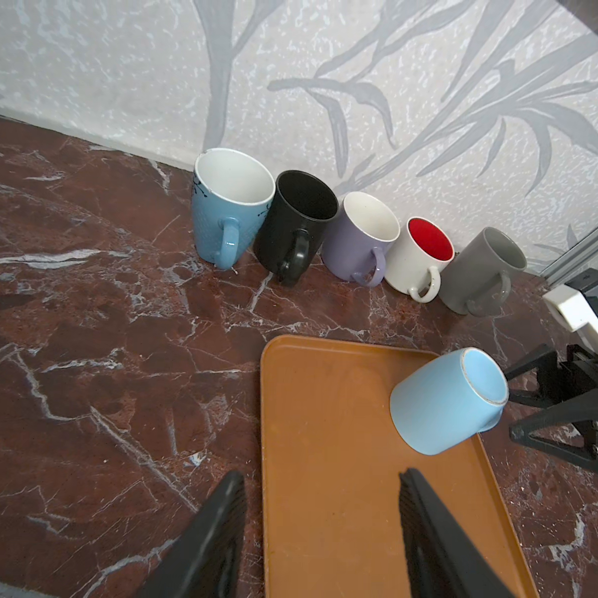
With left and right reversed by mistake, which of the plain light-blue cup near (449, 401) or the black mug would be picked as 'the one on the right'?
The black mug

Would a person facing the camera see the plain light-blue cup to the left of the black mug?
Yes

